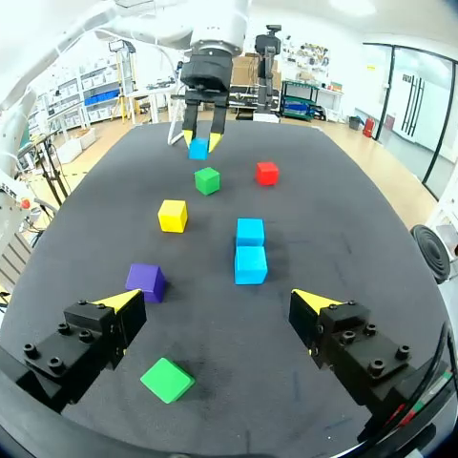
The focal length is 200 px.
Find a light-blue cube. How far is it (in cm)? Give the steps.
Pixel: (251, 262)
Opposite edges: (251, 246), (251, 283)
Size in pixels = 283 − 246 = 37 px
True size ≈ 4.0 cm
Depth = focal length × true size / size in pixels = 200 × 4.0 / 37 = 21.6 cm
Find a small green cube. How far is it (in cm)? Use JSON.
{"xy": [168, 382], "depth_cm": 11.2}
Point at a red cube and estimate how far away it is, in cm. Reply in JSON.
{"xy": [268, 172], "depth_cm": 33.0}
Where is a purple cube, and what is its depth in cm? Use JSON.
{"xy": [145, 277], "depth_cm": 18.0}
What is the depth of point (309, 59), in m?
3.019
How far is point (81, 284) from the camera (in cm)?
19.5
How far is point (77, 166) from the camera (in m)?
2.034
